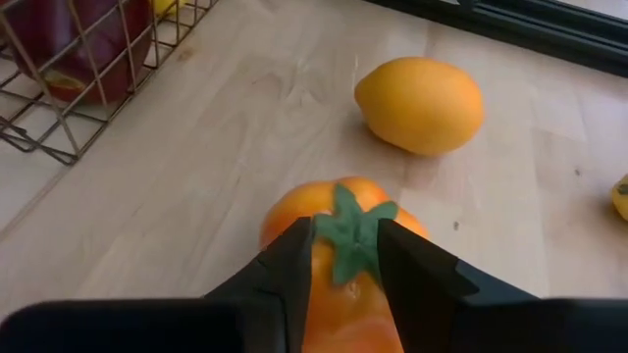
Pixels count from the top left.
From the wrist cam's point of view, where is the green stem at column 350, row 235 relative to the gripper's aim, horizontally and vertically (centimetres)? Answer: right: 0.1 centimetres, down: 0.2 centimetres
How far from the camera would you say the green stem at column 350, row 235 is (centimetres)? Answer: 11.0 centimetres
